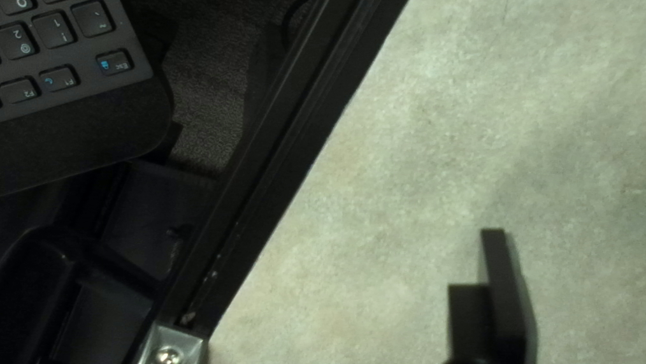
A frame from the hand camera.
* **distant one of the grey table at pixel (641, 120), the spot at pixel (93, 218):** the spot at pixel (93, 218)
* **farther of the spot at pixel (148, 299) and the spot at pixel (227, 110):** the spot at pixel (227, 110)
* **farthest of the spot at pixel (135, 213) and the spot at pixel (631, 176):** the spot at pixel (135, 213)
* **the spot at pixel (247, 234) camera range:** 22.9 centimeters
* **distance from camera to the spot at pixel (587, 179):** 22.5 centimeters
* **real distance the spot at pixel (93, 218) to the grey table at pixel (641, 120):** 91.3 centimeters
